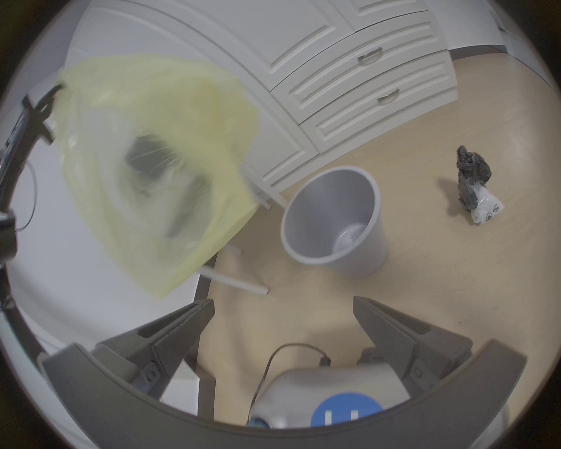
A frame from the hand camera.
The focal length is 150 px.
Given point (248, 355) and point (231, 252), return the one farther from the camera. Answer: point (231, 252)
Given point (318, 226) and point (332, 160), return the one farther from the camera. Answer: point (332, 160)
Given point (313, 163) and point (337, 106), return the one farther from the camera. Answer: point (313, 163)
How far away from the viewer does point (228, 330) sit (millimeters)? Answer: about 665 mm
distance point (318, 226) and point (228, 330)
(in millimeters) Answer: about 700 mm
